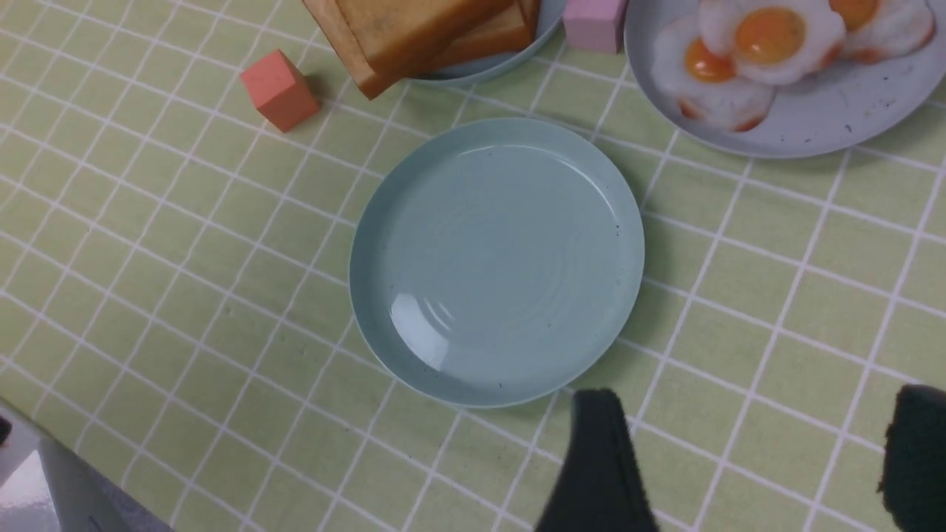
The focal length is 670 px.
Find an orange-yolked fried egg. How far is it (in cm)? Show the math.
Pixel: (724, 100)
Edges: (681, 108), (727, 59)
Size in the image = √((727 − 681)² + (108 − 59)²) = 67 px
Actual size ≈ 4.1 cm
Depth = focal length × actual size / size in the image = 670 × 4.1 / 67 = 41.0 cm
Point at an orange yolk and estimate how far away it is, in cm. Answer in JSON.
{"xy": [770, 32], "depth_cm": 39.9}
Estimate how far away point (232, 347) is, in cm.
45.9
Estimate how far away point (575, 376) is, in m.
0.379
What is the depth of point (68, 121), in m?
0.564
